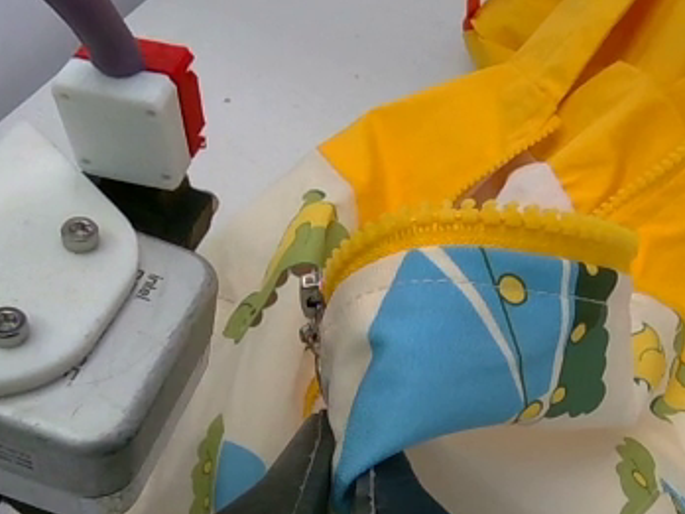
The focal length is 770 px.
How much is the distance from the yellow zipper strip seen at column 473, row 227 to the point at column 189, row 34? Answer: 59.6 centimetres
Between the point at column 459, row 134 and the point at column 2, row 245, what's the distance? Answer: 26.9 centimetres
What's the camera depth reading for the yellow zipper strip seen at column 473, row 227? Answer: 12.5 centimetres
